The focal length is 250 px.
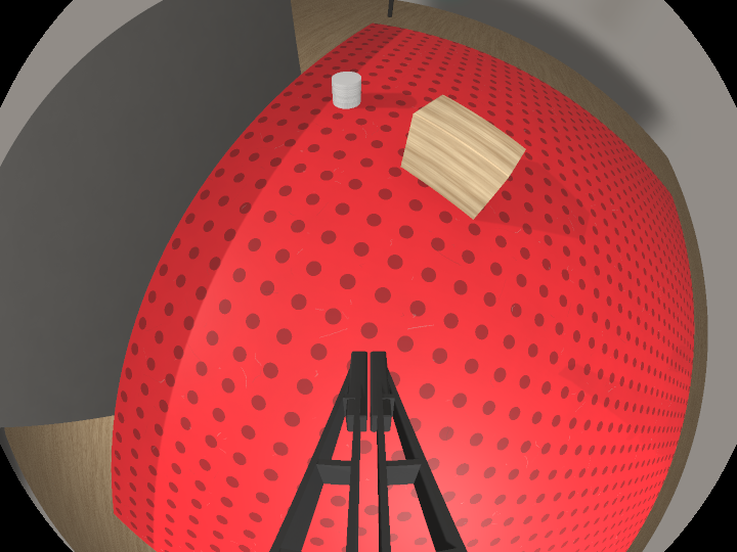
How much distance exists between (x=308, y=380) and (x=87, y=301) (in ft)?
1.550

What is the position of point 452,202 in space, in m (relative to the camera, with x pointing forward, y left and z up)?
(0.245, -0.088, 0.076)

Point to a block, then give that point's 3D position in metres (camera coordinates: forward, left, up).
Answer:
[459, 153], at (0.188, -0.077, 0.104)

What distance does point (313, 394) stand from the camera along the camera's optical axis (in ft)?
0.627

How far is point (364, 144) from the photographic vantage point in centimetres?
26.4

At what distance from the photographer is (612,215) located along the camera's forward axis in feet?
0.882

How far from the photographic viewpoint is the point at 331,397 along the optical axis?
0.191 m

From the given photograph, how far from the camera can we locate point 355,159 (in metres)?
0.256

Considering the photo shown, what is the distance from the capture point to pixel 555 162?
28.4cm

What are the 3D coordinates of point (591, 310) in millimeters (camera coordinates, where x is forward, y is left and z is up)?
(222, -273, -42)

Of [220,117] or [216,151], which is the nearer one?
[220,117]

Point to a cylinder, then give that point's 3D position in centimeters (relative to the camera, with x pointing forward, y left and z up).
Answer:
(346, 89), at (25.1, 2.7, 23.0)

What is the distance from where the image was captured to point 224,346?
197 mm

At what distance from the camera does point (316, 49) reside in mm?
1503

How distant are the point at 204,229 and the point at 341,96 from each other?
0.230 meters

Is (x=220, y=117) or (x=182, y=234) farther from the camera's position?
(x=220, y=117)

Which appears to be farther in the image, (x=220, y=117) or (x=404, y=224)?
(x=220, y=117)

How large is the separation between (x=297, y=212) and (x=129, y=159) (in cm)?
37.9

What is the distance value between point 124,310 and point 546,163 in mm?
822
